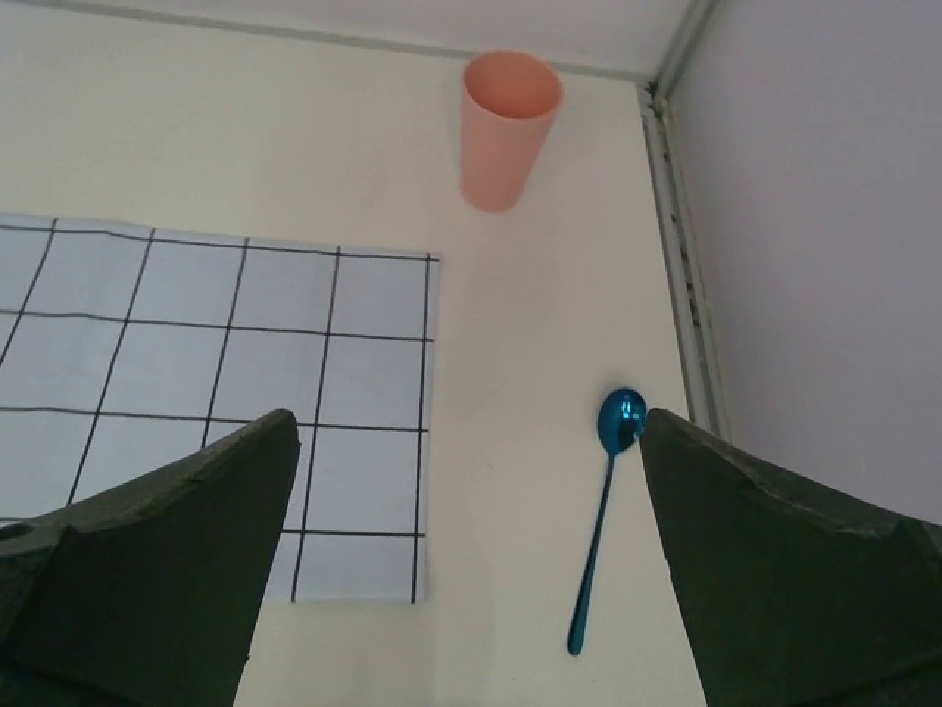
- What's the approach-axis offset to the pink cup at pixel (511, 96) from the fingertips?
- It's 0.427 m.
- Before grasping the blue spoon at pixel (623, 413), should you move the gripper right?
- Yes
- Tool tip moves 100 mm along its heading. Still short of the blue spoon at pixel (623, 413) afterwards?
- Yes
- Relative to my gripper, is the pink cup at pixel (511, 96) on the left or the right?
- My answer: right.
